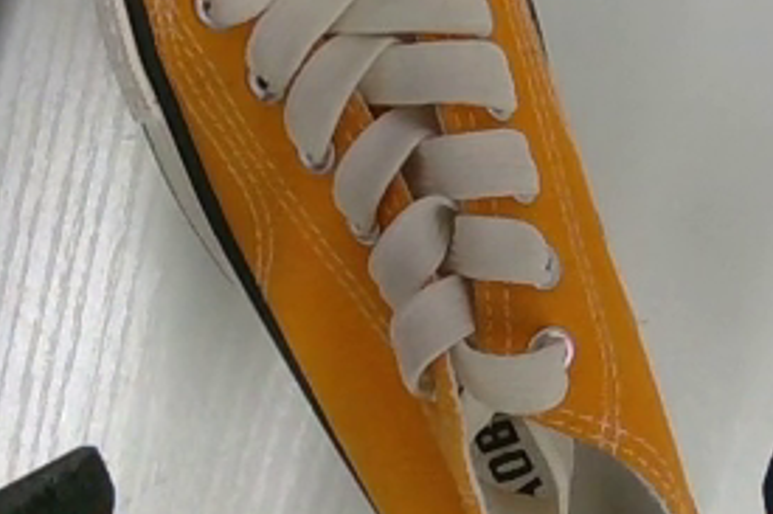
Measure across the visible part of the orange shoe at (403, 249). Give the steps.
Physical span ≈ 7.3 cm
Opposite edges: (254, 301), (586, 186)
Span in pixels = sqrt((586 - 254)^2 + (301 - 186)^2) = 351 px
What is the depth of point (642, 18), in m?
0.265
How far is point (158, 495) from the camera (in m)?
0.269
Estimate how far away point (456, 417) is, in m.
0.202
